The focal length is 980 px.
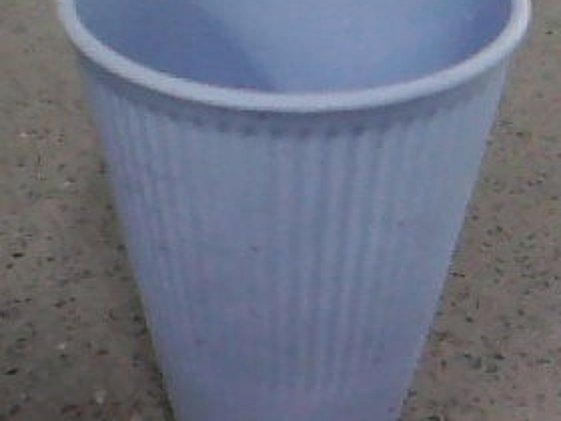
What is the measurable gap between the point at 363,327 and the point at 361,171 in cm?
4.0

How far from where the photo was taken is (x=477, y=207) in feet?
1.003

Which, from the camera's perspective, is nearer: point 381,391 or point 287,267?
point 287,267

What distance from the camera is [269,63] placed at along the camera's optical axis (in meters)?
0.225

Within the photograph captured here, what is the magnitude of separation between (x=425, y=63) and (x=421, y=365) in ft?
0.275

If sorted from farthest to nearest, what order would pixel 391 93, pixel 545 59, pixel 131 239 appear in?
1. pixel 545 59
2. pixel 131 239
3. pixel 391 93

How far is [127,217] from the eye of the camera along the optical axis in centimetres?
18.5

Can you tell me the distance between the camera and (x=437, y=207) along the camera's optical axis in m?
0.171

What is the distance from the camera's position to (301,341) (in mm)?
184

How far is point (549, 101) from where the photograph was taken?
0.360 meters

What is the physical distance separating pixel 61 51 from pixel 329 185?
0.251m

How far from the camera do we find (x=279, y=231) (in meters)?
0.164

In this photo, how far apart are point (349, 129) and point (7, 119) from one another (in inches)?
8.69

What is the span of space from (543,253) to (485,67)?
0.143 meters

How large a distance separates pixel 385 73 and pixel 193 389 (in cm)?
8.0

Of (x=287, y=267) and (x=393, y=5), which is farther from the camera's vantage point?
(x=393, y=5)

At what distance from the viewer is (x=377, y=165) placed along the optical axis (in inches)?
6.15

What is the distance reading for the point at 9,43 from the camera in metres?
0.387

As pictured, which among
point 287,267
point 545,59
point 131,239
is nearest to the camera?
point 287,267

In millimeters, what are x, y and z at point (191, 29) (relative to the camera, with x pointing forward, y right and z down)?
(213, -19, -39)

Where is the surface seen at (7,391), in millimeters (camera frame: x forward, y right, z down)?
(240, -67, 44)

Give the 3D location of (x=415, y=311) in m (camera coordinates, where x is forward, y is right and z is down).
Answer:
(0.193, 0.027, 0.020)

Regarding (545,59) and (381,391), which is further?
(545,59)
